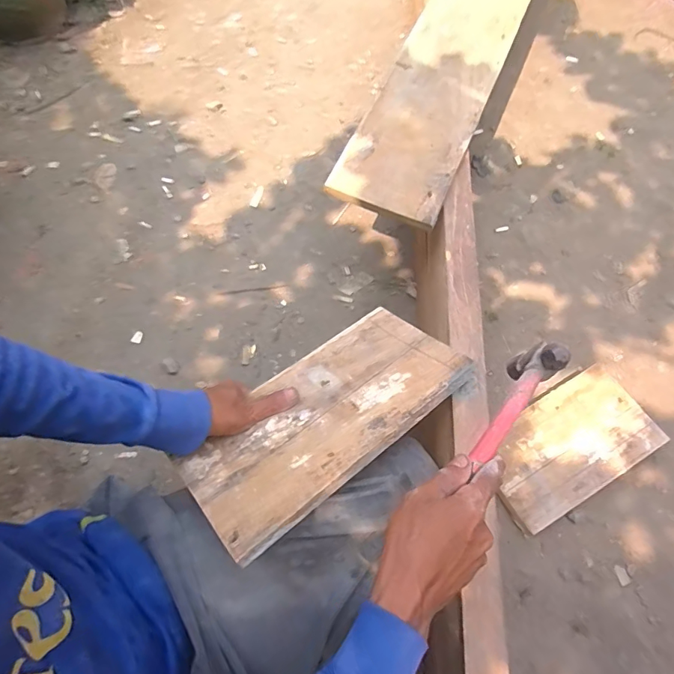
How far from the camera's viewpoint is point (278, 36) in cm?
119.2

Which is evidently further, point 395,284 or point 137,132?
point 137,132

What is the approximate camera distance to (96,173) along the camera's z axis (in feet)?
3.433

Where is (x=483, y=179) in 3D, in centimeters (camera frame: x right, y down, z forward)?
(32.1, -34.6, 99.5)

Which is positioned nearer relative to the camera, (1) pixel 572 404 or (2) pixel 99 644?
(2) pixel 99 644

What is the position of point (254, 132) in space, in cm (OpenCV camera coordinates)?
(-19.7, -49.0, 109.0)

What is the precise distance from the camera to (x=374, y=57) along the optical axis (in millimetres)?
1202

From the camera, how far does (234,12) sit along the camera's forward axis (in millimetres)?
1225

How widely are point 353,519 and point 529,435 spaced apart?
1.397 ft

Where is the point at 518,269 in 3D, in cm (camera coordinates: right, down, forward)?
(36.8, -13.6, 92.0)

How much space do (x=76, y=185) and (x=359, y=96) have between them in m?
0.707

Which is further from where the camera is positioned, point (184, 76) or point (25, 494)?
point (184, 76)

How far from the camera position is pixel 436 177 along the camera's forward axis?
0.677 meters

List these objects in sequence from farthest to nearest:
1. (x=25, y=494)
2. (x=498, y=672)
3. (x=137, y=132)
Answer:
(x=137, y=132) > (x=25, y=494) > (x=498, y=672)

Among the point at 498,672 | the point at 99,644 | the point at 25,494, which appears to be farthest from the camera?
the point at 25,494

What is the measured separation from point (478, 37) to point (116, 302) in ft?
2.742

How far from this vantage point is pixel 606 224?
96.0 centimetres

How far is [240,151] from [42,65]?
574 mm

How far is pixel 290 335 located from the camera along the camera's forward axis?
0.912 m

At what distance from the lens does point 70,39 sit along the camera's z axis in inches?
46.02

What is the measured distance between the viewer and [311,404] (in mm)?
549

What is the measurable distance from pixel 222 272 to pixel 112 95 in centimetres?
57.9

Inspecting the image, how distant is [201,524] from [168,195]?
78.0 cm
